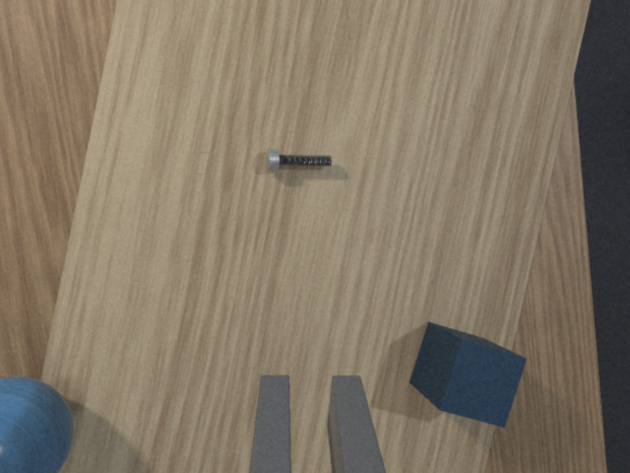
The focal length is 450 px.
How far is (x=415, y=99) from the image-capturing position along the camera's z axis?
33.5 centimetres

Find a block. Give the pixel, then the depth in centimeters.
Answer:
[467, 374], 30.0 centimeters

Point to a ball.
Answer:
(4, 430)

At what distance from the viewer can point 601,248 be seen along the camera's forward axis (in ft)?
4.001

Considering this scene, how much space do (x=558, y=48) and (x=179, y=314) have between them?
0.348 metres

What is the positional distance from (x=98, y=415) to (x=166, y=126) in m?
0.206

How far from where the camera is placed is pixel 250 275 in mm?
317

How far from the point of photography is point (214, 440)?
317mm

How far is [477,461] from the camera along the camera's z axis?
360mm

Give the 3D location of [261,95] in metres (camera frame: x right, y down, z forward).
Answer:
(-0.038, -0.100, 0.312)

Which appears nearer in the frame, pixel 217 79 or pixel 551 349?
pixel 217 79

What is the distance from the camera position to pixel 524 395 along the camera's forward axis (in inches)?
14.42

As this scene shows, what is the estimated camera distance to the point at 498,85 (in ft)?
1.140

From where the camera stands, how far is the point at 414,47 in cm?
33.3

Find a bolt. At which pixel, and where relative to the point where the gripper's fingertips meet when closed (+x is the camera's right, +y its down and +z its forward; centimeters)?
(294,160), offset (-1.2, -10.4, 17.1)

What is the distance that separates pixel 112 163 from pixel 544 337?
1.156ft

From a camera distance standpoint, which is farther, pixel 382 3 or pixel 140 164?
pixel 382 3

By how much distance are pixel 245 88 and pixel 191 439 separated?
25.2cm

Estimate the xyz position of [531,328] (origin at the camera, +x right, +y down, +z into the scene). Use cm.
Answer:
(16.9, 7.3, 36.5)
